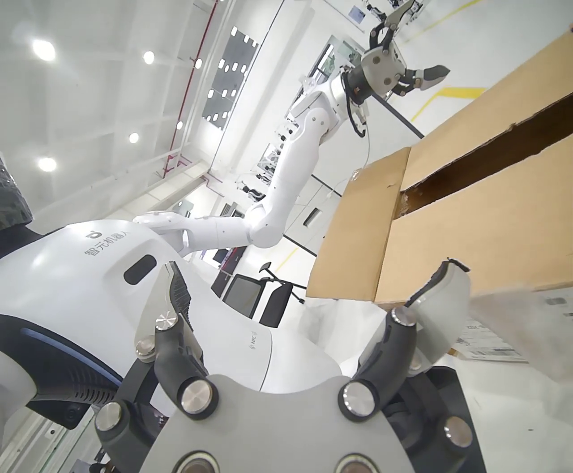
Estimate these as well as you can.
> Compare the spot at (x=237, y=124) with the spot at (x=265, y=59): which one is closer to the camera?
the spot at (x=265, y=59)
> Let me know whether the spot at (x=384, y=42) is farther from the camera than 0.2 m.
yep
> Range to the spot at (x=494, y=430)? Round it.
0.2 m
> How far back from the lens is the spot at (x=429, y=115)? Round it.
1.8 m
